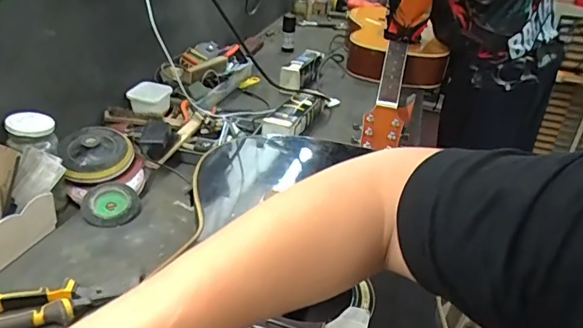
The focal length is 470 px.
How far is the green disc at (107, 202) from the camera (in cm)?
71.1
